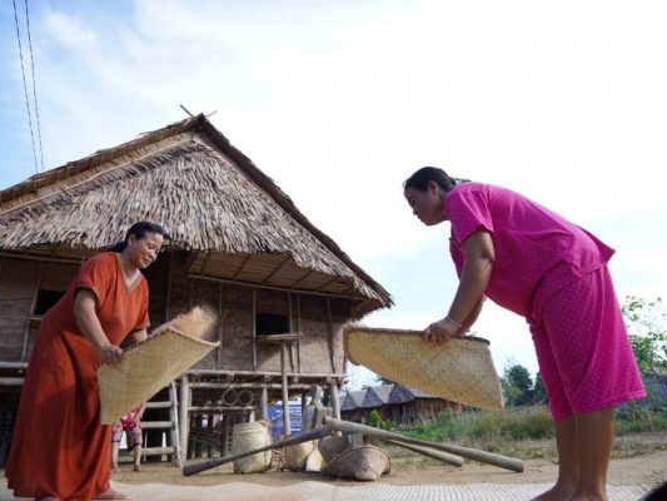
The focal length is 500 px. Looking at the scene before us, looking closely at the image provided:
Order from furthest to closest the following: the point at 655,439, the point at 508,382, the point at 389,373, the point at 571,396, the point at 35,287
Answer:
the point at 508,382
the point at 655,439
the point at 35,287
the point at 389,373
the point at 571,396

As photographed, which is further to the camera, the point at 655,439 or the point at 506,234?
the point at 655,439

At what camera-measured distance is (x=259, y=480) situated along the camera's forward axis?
561 cm

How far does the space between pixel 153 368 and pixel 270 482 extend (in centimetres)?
363

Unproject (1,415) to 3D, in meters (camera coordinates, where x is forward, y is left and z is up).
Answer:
(10.13, 6.88, -3.42)

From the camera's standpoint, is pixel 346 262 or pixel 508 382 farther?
pixel 508 382

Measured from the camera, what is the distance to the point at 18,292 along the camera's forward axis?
768cm

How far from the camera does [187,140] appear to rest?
10524 mm

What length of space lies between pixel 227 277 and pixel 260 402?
2.41 metres

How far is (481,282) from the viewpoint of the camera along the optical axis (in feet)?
5.84

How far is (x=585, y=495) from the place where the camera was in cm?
157

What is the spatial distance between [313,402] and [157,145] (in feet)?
19.9

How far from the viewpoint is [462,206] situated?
188cm

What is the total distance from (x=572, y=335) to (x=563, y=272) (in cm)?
22

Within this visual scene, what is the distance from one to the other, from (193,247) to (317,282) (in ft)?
9.25

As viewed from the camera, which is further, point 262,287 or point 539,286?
point 262,287

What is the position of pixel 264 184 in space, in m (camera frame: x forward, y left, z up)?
(10.57, 1.46, 1.38)

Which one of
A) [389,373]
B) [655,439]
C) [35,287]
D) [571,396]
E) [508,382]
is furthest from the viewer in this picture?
[508,382]

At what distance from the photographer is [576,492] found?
1.59 meters

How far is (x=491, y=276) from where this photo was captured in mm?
1931

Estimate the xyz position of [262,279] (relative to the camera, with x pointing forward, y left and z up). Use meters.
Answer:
(9.31, 1.33, -0.55)

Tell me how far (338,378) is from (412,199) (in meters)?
8.15

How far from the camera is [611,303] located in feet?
5.82
